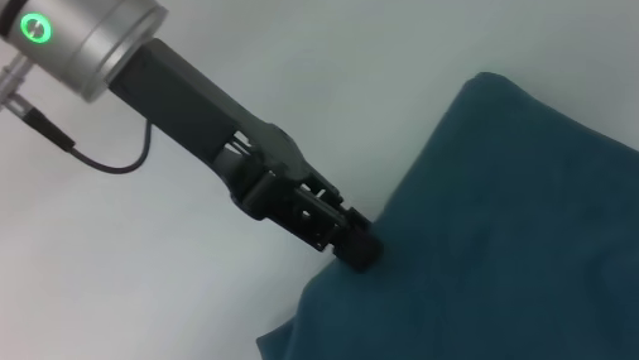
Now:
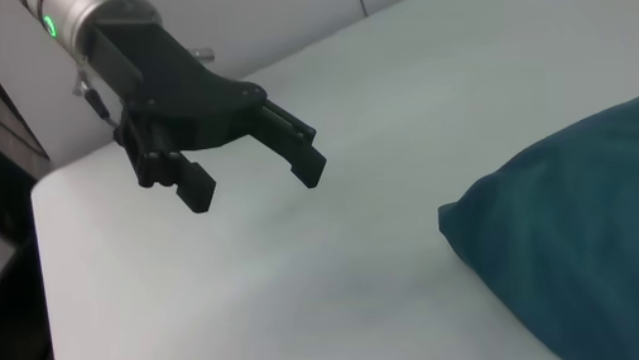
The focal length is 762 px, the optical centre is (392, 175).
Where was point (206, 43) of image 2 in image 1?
out of view
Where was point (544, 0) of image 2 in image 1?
out of view
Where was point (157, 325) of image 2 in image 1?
out of view
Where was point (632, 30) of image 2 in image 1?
out of view
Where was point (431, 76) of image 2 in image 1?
out of view
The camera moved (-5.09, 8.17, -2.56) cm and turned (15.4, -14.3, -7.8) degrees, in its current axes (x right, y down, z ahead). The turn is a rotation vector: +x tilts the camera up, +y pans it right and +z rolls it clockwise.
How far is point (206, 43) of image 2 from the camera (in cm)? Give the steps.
Match in image 1: out of view, so can't triangulate
Estimated depth ≈ 88.3 cm
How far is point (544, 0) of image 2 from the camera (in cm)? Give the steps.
Match in image 1: out of view, so can't triangulate
Estimated depth ≈ 82.3 cm
